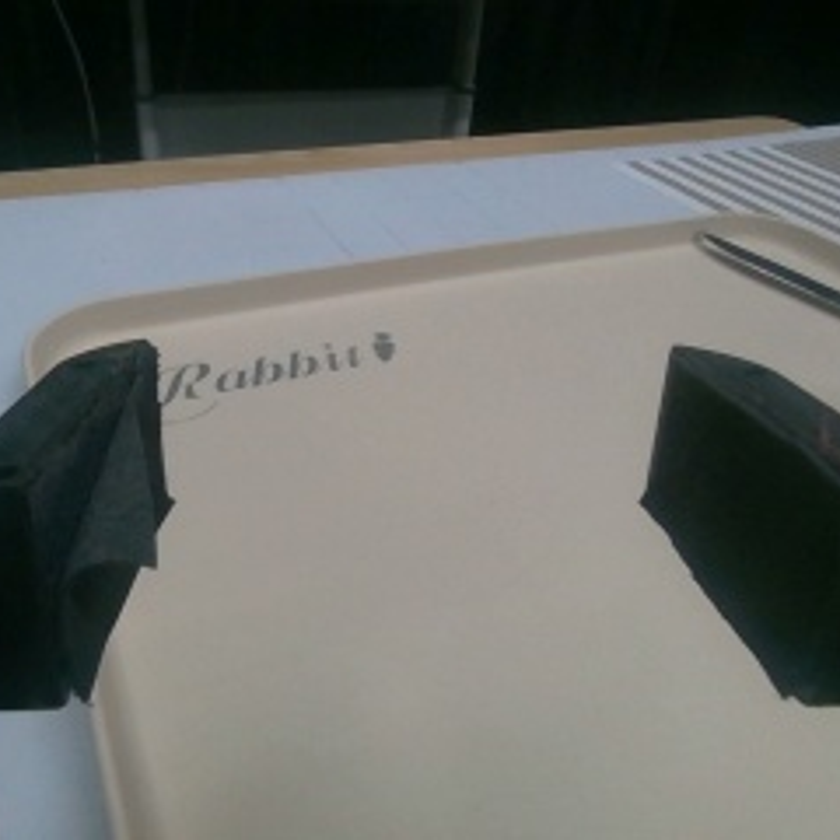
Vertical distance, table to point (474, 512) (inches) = 0.0
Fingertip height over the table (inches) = 3.9
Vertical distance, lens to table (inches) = 6.3
